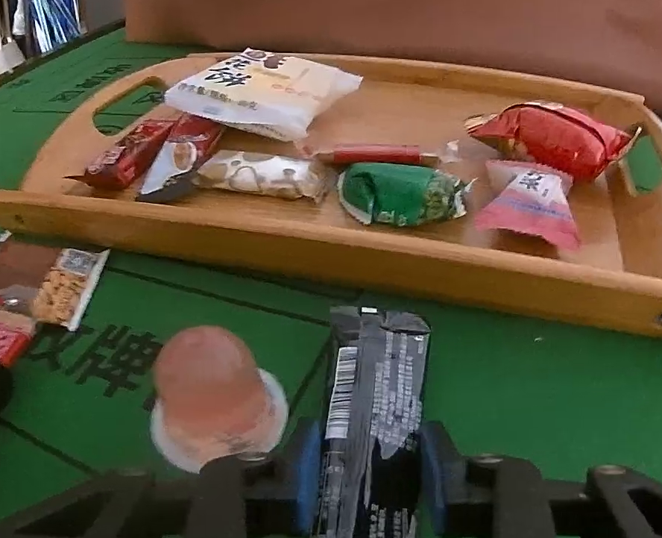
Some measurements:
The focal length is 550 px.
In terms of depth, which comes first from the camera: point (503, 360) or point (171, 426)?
In the comparison between point (503, 360) and point (171, 426), the closer to the camera is point (171, 426).
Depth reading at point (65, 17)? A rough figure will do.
The camera sees point (65, 17) at a depth of 0.87 m.
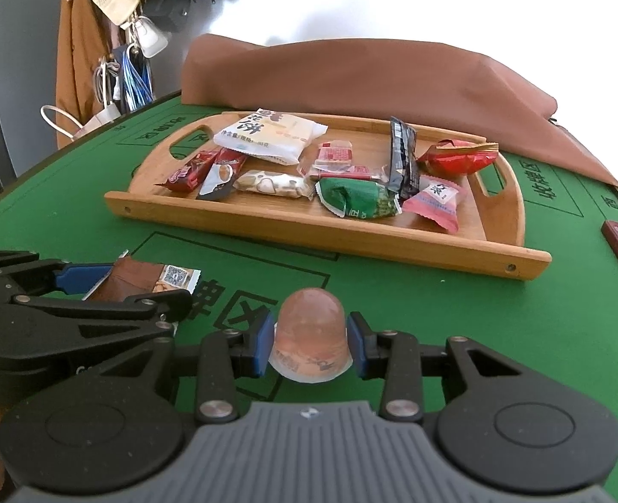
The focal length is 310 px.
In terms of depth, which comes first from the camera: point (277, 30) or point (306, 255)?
In the comparison between point (277, 30) and point (306, 255), the closer to the camera is point (306, 255).
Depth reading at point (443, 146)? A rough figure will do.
The camera sees point (443, 146) at a depth of 0.25 m.
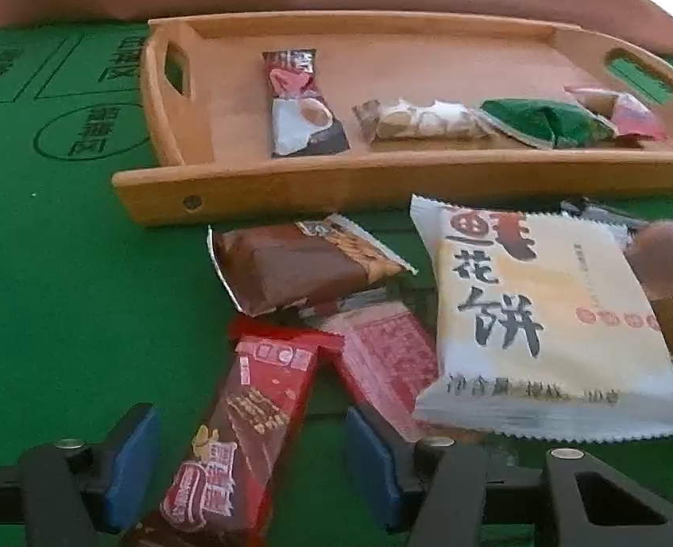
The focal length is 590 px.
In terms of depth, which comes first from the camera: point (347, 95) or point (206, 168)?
In the comparison between point (347, 95) and point (206, 168), the closer to the camera is point (206, 168).
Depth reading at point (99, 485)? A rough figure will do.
The camera sees point (99, 485) at a depth of 0.09 m.
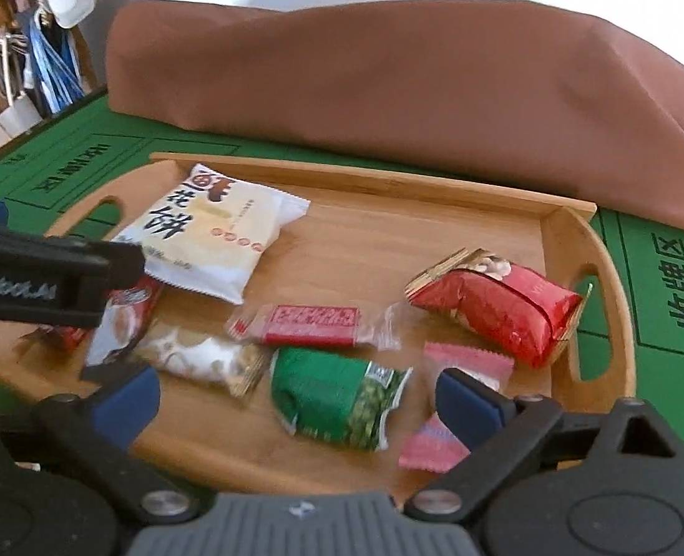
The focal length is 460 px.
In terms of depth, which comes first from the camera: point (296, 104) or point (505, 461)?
In the comparison between point (296, 104) and point (505, 461), the closer to the camera is point (505, 461).
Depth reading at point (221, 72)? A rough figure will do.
The camera sees point (221, 72) at a depth of 0.46 m.
